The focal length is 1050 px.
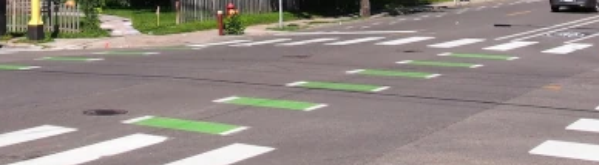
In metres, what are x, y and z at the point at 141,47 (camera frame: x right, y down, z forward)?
(-4.15, -0.93, 27.37)

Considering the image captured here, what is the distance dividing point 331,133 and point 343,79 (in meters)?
5.75

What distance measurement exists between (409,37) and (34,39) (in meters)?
10.3

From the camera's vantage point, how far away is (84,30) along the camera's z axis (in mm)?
30937

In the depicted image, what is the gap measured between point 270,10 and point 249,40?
39.4ft

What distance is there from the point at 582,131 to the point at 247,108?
4.42 meters

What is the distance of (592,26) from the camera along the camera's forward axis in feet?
106

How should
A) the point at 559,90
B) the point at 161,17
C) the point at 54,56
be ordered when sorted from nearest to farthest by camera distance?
the point at 559,90 → the point at 54,56 → the point at 161,17

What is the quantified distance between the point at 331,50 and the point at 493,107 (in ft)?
33.0

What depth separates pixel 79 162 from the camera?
33.4ft

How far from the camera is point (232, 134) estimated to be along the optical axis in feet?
39.0

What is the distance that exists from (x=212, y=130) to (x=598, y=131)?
4.46 m

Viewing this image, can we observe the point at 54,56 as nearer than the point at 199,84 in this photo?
No

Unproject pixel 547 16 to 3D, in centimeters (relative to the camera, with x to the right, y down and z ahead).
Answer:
(894, -240, 3782)

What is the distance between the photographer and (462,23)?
3479 cm

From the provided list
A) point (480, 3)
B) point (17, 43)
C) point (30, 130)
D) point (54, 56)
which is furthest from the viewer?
point (480, 3)

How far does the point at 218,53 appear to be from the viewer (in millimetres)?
23404

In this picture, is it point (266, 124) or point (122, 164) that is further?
point (266, 124)

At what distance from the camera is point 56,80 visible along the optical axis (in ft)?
57.9

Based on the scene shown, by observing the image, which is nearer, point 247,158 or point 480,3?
point 247,158

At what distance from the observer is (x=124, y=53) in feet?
79.8

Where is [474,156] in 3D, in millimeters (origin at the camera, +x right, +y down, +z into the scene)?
(1755, 742, 10497)

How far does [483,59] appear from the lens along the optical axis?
21532mm
